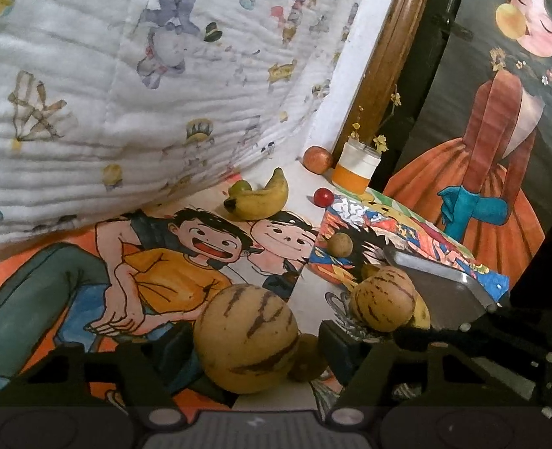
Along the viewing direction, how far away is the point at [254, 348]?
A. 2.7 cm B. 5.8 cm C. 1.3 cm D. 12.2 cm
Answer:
D
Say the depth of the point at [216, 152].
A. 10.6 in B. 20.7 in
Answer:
A
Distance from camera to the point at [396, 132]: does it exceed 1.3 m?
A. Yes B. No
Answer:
B
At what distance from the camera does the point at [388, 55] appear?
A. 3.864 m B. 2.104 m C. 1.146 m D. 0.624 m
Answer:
D
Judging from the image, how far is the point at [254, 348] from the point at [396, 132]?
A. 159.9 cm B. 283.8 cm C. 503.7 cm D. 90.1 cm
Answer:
D
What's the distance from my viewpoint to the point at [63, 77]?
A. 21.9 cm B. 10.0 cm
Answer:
B
